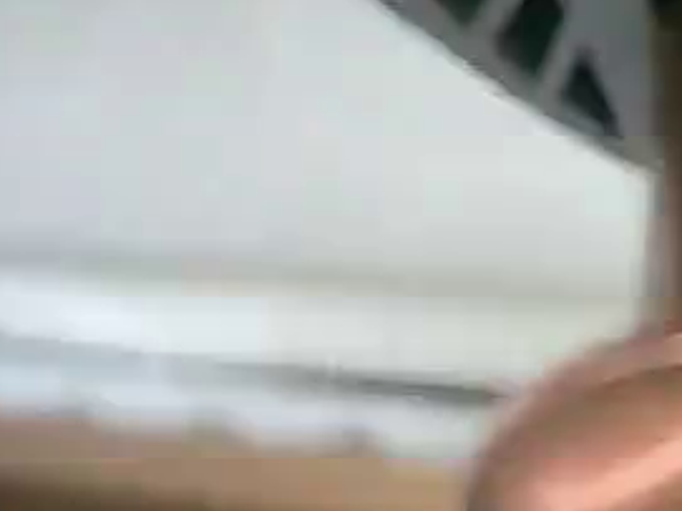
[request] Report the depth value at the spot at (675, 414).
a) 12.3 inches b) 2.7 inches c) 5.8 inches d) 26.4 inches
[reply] b)
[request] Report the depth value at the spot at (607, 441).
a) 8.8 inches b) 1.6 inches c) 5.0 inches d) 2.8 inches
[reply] d)
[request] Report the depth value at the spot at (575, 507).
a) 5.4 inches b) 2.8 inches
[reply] b)
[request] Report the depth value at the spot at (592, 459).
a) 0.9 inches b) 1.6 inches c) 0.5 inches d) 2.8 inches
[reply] d)
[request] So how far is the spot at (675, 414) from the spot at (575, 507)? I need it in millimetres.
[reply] 9 millimetres.
